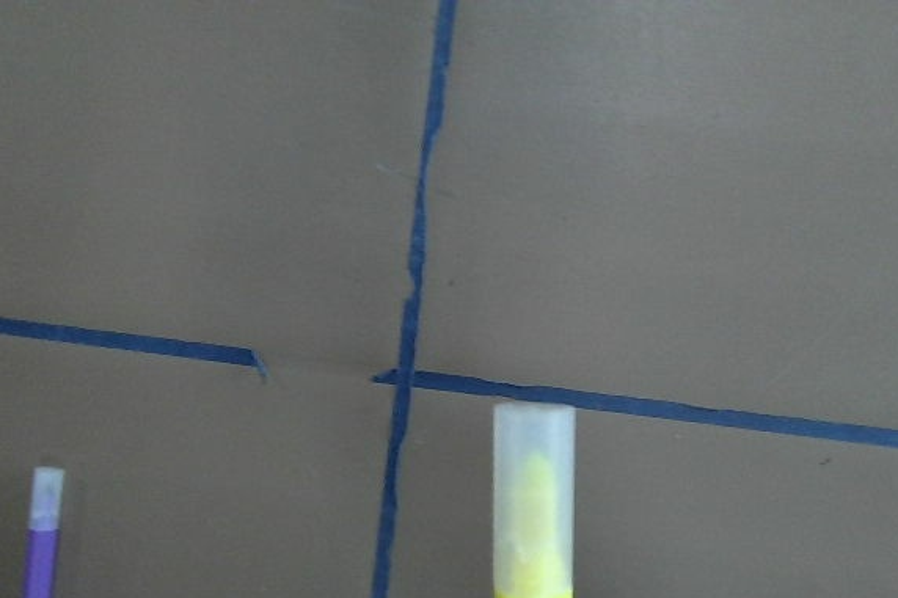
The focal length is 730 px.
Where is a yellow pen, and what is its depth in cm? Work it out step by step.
Position in the image: (532, 435)
Edges: (494, 578), (570, 578)
Apparent size = 570 - 494 = 76 px
Actual size ~ 1.4 cm
Distance = focal length * actual size / apparent size = 730 * 1.4 / 76 = 13.4 cm
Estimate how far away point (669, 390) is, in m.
0.409
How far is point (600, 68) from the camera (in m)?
0.403
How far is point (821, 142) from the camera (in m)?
0.397
